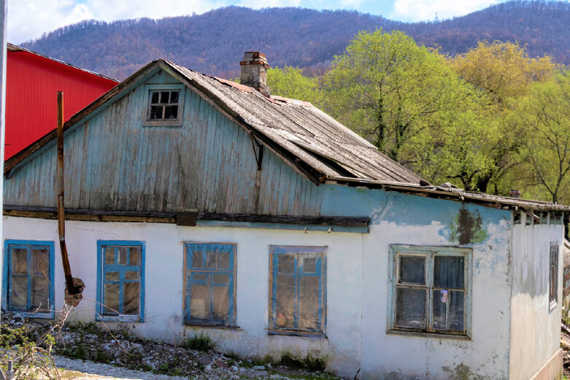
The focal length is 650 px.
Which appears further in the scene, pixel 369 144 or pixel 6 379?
pixel 369 144

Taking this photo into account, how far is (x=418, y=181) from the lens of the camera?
1783 centimetres

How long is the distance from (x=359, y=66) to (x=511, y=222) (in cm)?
2421

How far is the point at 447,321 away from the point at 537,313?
301cm

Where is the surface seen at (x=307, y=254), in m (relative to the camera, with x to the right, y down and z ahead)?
(0.43, 1.20, 12.26)

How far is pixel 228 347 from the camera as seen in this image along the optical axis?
41.7 feet

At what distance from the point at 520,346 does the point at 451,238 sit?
2.43 meters

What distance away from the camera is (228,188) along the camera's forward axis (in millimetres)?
12934

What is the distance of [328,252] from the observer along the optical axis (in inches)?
475

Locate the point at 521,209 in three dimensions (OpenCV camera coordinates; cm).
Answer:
(414, 35, 1126)

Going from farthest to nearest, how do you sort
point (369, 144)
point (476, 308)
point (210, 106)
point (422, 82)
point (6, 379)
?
point (422, 82) → point (369, 144) → point (210, 106) → point (476, 308) → point (6, 379)

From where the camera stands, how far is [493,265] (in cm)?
1092

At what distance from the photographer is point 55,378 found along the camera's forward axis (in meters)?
7.34

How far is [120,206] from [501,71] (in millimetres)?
35870

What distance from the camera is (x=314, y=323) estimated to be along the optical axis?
12157mm

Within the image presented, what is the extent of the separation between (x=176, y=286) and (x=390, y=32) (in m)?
25.9

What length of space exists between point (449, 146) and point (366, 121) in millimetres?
4582

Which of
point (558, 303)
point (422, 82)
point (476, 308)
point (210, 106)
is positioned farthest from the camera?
point (422, 82)

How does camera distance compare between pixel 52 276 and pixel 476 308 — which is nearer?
pixel 476 308

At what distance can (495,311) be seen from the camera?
431 inches

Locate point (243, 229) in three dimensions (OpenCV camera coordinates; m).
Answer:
(-0.79, 0.75, 12.65)

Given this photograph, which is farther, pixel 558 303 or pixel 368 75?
pixel 368 75

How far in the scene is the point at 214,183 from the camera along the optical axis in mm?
13081
